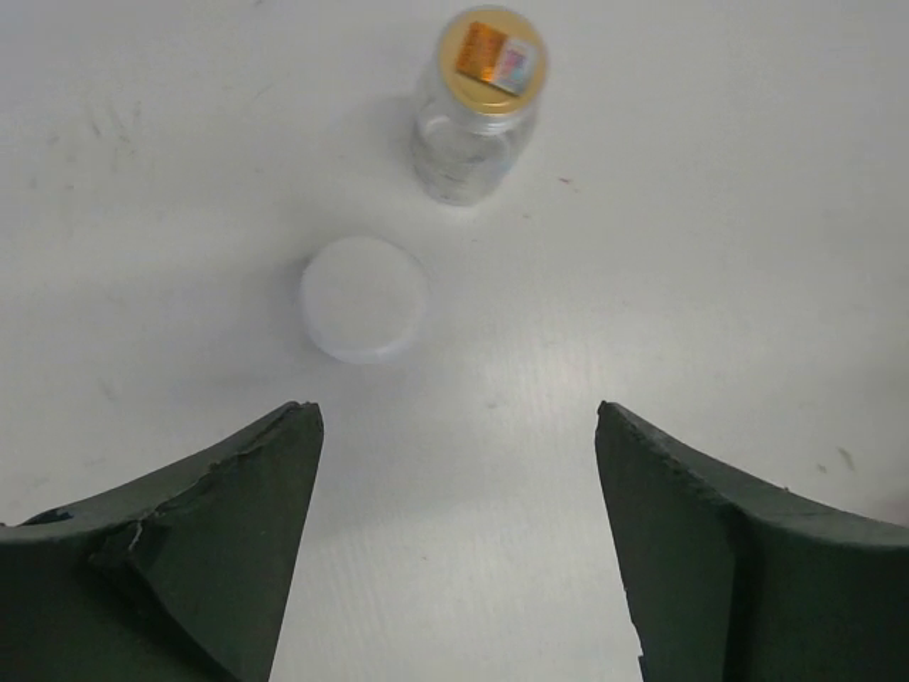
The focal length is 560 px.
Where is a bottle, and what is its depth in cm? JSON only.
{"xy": [485, 77], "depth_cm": 18.4}
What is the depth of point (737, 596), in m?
0.07
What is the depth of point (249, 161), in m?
0.27
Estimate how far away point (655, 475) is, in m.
0.10
